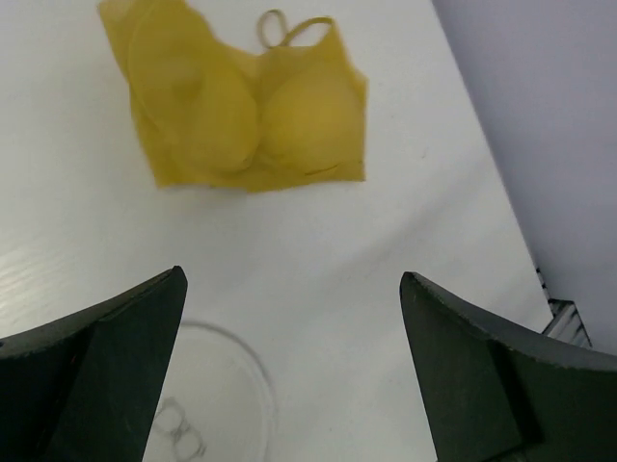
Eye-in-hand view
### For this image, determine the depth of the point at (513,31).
Somewhere near 48.8 cm.

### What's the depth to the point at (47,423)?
Close to 7.2 cm.

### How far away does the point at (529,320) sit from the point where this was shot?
Roughly 56.9 cm from the viewpoint.

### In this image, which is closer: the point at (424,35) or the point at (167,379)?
The point at (167,379) is in front.

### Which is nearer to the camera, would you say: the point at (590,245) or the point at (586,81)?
That's the point at (586,81).

